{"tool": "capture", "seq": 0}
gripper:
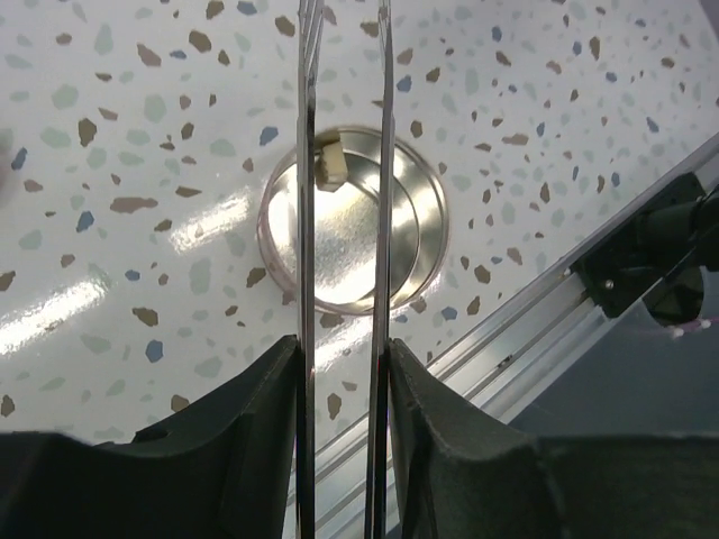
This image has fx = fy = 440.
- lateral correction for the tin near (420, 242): Right
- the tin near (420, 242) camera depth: 356 mm
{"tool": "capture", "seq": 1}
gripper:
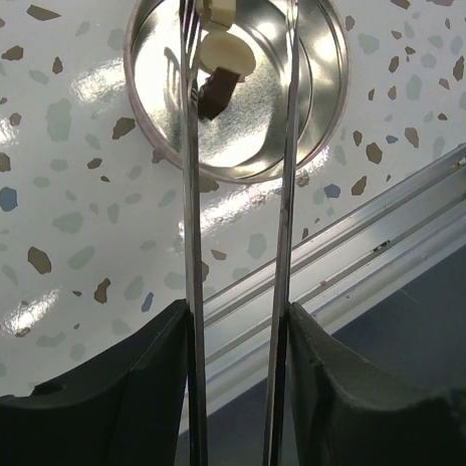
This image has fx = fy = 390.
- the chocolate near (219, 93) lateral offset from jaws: 18 mm left
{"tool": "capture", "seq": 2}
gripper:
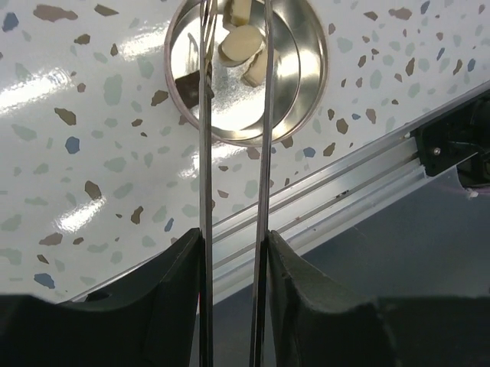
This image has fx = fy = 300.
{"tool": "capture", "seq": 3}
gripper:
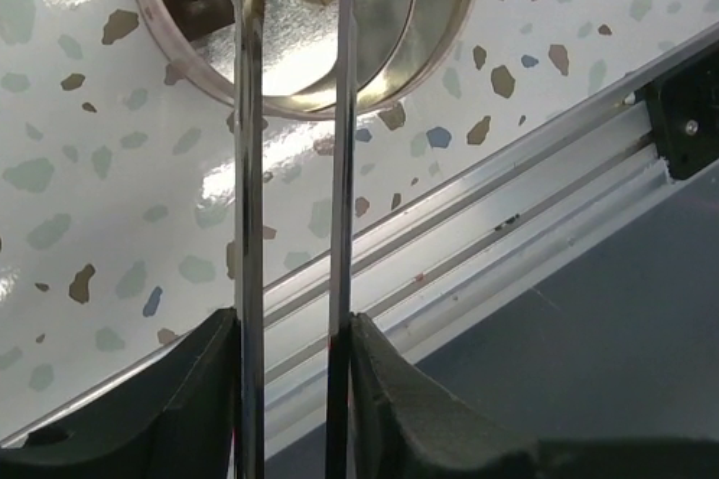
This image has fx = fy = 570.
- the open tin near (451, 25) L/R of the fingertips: Right
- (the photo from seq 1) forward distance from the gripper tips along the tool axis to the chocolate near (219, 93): 178 mm
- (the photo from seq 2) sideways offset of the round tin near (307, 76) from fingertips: 64 mm right
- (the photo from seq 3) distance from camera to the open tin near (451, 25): 235 mm
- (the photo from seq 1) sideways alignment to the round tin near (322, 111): 55 mm right
